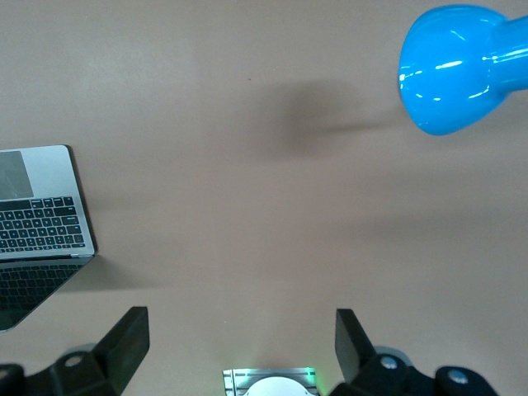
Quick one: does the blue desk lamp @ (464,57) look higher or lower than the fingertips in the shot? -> Higher.
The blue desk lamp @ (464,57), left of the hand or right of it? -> Right.
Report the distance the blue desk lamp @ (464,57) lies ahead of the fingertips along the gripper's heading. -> 0.114 m.
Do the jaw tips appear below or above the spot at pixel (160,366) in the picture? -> Above.
